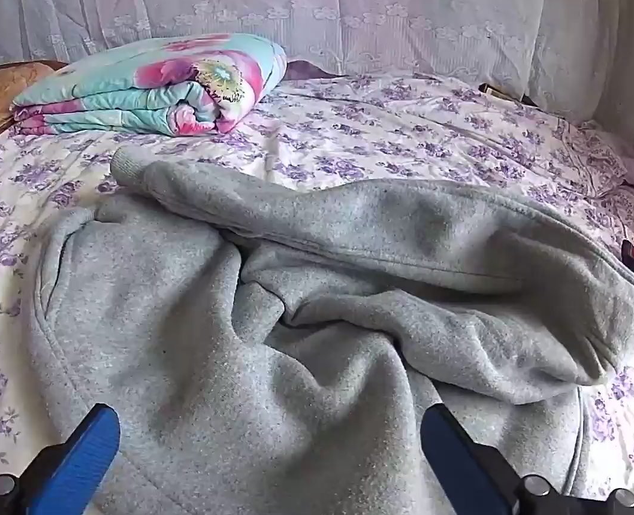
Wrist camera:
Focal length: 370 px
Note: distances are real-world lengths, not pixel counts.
> How far apart, point to point, are pixel (281,148) and pixel (334,334)?
Estimated: 34.7 centimeters.
> How far apart, point to point, are pixel (175,97) and pixel (28,492)?
Estimated: 53.4 centimeters.
> How far apart, point to point, are pixel (489,117) and pixel (349,375)?
Estimated: 75.1 centimeters.
> Quick one: depth of pixel (175,97)?
It's about 47.7 centimeters away.
> Say which is more distant from the camera: pixel (334,334) or pixel (281,148).
Looks like pixel (281,148).
